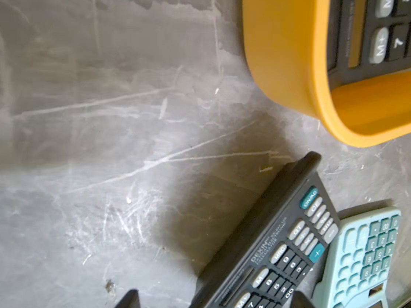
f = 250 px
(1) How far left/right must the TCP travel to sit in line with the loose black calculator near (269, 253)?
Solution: right: 4.2 centimetres
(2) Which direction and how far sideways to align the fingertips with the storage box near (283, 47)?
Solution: right: 3.0 centimetres
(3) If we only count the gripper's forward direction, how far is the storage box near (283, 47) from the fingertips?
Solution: 4.9 centimetres
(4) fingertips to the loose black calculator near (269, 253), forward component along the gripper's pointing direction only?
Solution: 7.2 centimetres
